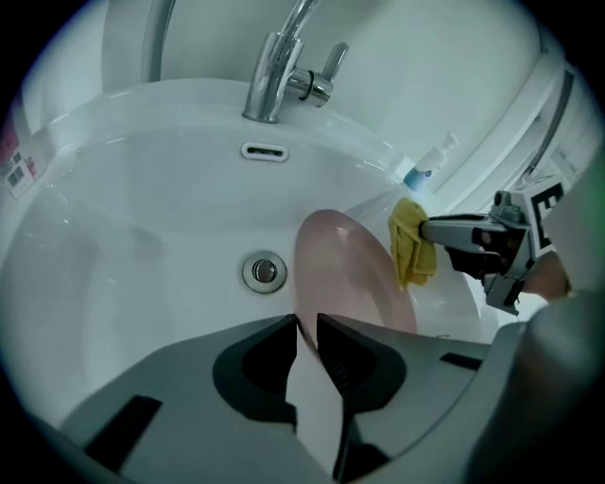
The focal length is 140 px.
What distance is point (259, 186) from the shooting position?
0.567 ft

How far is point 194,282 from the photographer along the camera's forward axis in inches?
6.01

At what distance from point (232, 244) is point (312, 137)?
7.41 inches

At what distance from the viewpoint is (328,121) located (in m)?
0.210

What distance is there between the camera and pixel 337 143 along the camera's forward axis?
0.656 feet

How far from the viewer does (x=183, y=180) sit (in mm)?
124

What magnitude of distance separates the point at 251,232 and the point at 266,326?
159 millimetres

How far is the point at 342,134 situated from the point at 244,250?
0.924 ft

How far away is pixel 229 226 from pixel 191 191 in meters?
0.070

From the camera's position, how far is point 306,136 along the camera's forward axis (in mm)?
164

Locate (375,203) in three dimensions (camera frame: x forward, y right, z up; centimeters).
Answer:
(28.8, 15.8, 8.7)

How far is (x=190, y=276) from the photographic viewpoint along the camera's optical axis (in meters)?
0.153

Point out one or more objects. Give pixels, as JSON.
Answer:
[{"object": "pink plate", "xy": [345, 275]}]

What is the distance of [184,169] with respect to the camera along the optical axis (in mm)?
117

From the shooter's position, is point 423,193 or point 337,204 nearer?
point 337,204

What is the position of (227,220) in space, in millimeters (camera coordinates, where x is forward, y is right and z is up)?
(186, -107, 32)

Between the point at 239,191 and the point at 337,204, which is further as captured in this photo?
the point at 337,204
